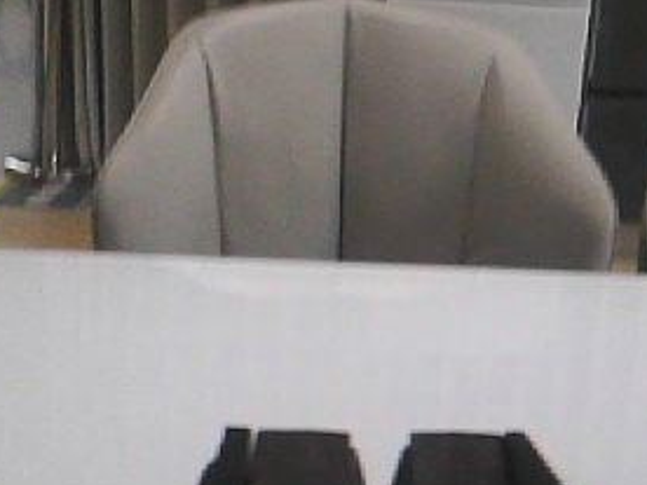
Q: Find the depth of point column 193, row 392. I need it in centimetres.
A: The camera is 65.8 centimetres from point column 193, row 392.
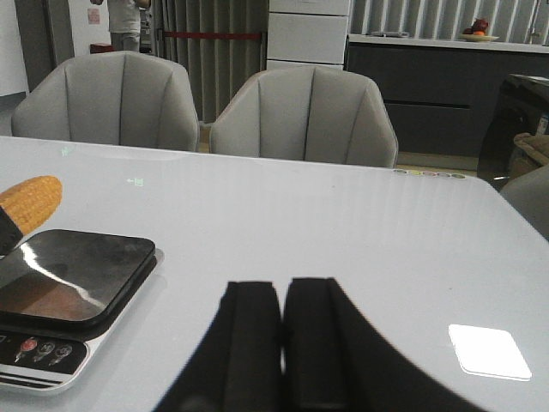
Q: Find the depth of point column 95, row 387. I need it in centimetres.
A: The camera is 32.5 centimetres from point column 95, row 387.
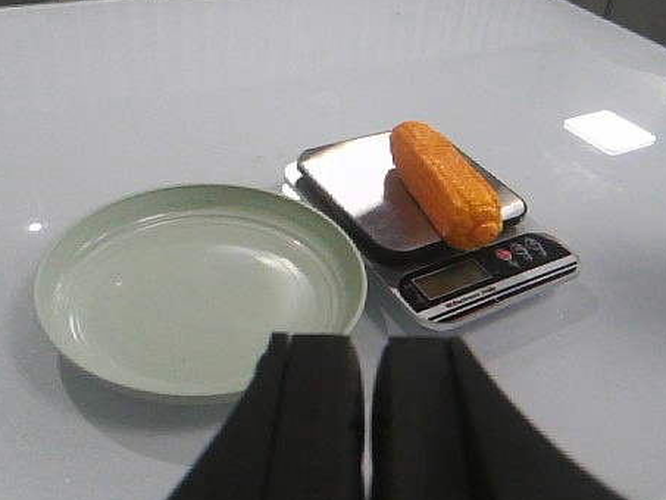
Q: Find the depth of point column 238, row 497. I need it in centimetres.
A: The camera is 7.6 centimetres from point column 238, row 497.
